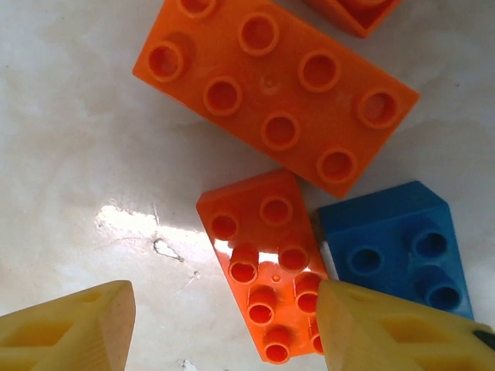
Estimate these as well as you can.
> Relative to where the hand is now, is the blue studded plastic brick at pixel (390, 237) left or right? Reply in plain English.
Right!
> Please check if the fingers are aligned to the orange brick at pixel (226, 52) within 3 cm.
No.
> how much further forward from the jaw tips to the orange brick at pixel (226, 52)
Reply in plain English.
Something like 1.5 cm.
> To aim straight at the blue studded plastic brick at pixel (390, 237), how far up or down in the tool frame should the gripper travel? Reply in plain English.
Just 1.8 cm up.
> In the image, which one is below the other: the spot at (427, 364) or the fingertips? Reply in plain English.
The spot at (427, 364) appears below the fingertips in the image.
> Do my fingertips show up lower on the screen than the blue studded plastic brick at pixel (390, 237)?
Yes.
